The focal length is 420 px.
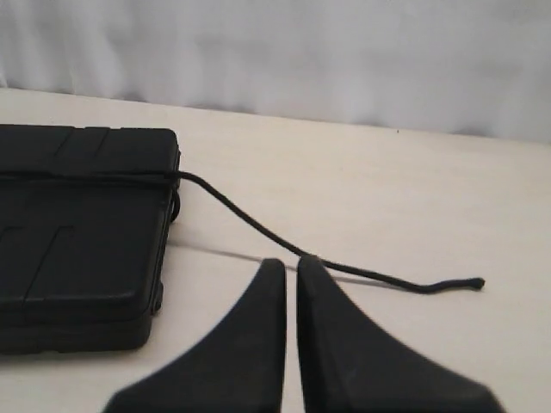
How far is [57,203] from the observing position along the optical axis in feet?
1.19

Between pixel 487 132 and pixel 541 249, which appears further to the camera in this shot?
pixel 487 132

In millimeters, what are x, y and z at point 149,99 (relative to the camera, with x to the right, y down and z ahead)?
(-220, -159, 749)

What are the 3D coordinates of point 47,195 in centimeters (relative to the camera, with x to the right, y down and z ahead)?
(-19.7, 0.5, 37.2)

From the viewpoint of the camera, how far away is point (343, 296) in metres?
0.09

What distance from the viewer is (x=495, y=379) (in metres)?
0.32

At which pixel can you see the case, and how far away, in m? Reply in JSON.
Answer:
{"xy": [77, 232], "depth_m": 0.333}

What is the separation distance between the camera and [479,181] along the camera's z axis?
58.1cm

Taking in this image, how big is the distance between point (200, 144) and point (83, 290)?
14.16 inches

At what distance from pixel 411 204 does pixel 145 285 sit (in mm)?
341

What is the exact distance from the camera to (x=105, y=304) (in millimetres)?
283

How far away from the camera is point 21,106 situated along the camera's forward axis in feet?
2.29

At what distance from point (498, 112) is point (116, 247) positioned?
62.7cm

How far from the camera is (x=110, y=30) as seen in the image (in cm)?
69.2

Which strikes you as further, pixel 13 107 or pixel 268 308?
pixel 13 107

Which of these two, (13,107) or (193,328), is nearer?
(193,328)

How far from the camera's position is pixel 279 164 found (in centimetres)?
58.0

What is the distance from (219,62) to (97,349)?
0.51 meters
